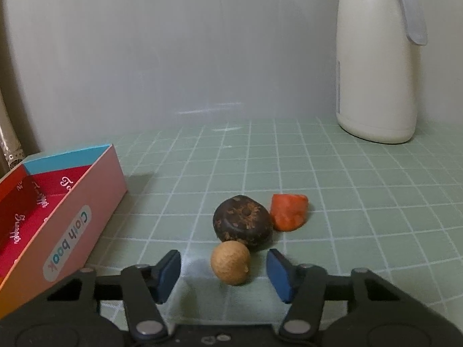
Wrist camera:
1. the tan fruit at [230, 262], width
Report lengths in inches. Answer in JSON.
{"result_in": 1.0}
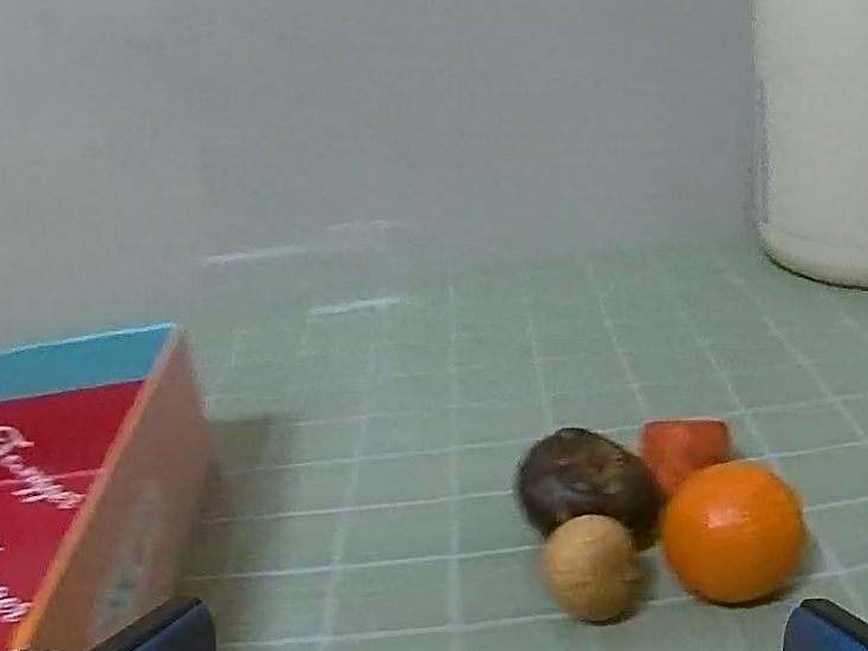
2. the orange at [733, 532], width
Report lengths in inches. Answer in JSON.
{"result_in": 1.5}
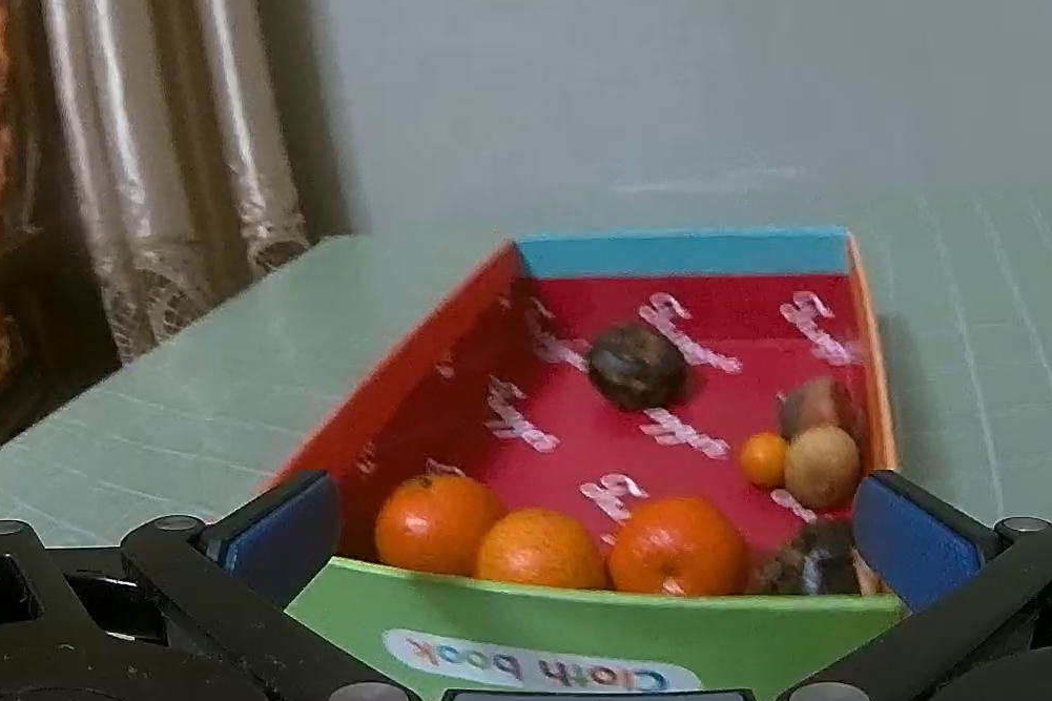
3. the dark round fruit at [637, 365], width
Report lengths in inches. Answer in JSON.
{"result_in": 1.8}
